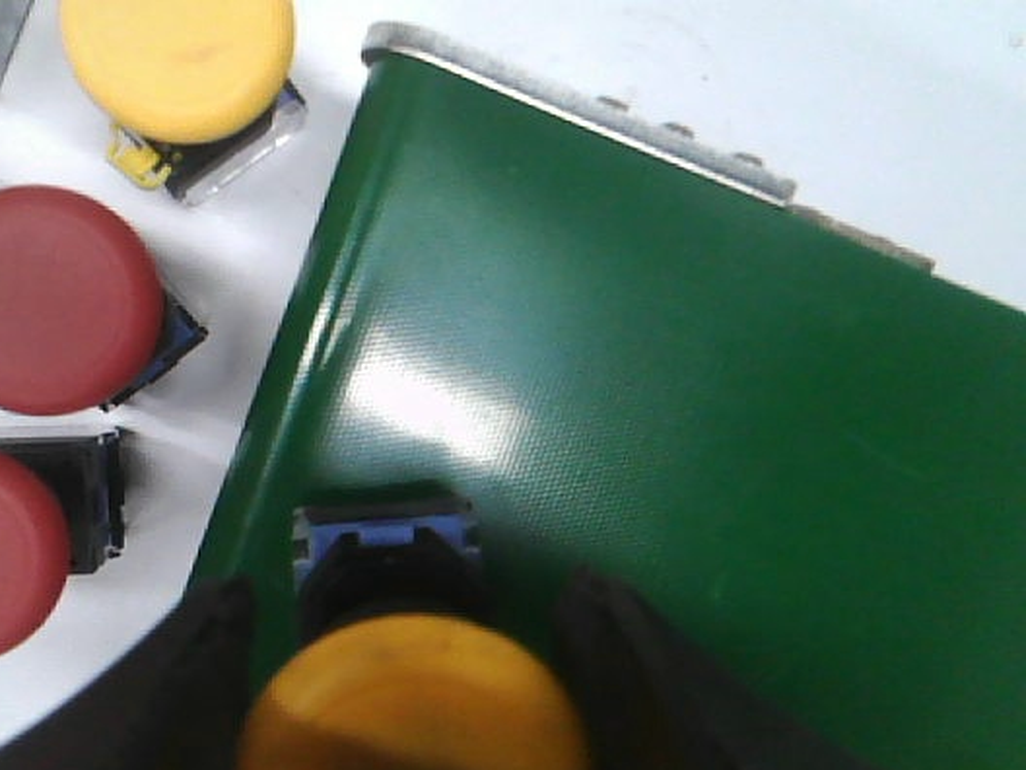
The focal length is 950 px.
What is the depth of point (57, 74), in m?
0.225
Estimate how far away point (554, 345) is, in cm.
17.3
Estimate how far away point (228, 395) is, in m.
0.236
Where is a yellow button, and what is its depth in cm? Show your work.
Pixel: (181, 69)
Edges: (74, 71), (286, 71)
Span in pixels = 286 - 74 = 212 px
Actual span ≈ 3.4 cm
Depth = focal length × actual span / span in pixels = 950 × 3.4 / 212 = 15.2 cm
